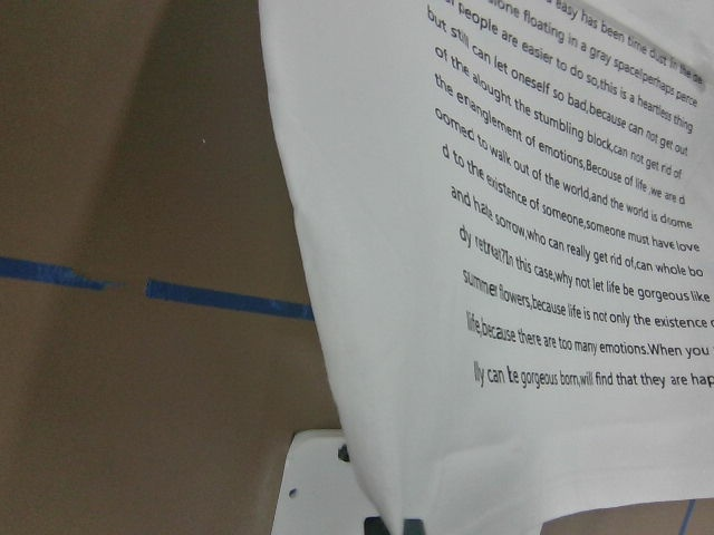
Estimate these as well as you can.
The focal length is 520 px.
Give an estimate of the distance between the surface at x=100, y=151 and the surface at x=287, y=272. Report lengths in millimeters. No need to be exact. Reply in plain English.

From the surface at x=100, y=151 to the surface at x=287, y=272 it is 113 mm.

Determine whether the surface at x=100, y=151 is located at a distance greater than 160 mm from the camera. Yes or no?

yes

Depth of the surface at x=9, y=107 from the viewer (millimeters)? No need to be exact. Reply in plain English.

The distance between the lens and the surface at x=9, y=107 is 234 mm.

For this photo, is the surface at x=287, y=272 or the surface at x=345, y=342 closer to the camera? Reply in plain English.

Comparing the surface at x=287, y=272 with the surface at x=345, y=342, the nearer to the camera is the surface at x=345, y=342.

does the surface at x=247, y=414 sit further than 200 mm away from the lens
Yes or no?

yes

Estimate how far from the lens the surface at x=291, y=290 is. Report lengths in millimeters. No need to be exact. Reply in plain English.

The distance from the camera to the surface at x=291, y=290 is 301 mm.

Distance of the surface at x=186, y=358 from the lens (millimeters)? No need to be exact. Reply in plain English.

In camera coordinates, the surface at x=186, y=358 has a depth of 279 mm.

